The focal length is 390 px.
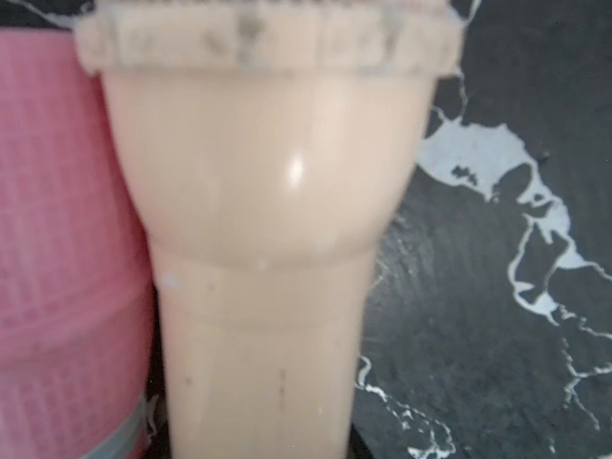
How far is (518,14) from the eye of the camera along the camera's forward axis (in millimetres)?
83

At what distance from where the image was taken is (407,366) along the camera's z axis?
4.29 inches

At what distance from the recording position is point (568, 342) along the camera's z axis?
0.113 metres

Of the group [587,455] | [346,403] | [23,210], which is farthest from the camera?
[587,455]

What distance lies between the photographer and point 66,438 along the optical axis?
0.201 ft

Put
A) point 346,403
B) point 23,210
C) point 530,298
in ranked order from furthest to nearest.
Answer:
point 530,298 > point 346,403 > point 23,210

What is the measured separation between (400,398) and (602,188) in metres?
0.068

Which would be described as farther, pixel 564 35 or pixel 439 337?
pixel 439 337

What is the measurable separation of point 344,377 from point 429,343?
45mm

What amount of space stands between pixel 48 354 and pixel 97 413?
0.63 inches

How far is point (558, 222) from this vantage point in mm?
100

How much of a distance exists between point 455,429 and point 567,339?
0.037m

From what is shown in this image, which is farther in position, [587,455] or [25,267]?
[587,455]

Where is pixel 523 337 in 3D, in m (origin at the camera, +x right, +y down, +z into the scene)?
(0.055, 0.026, 0.110)

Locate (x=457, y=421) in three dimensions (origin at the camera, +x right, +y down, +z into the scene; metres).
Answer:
(0.041, 0.050, 0.118)

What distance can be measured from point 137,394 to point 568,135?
104 mm

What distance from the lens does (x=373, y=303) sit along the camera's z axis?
0.332 ft

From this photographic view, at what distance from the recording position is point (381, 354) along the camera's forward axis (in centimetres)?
10.7

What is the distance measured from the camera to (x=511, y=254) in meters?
0.101

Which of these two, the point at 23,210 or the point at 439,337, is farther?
the point at 439,337

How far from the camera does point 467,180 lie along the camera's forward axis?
93 mm

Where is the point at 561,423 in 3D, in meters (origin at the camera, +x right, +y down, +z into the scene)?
(0.071, 0.051, 0.122)
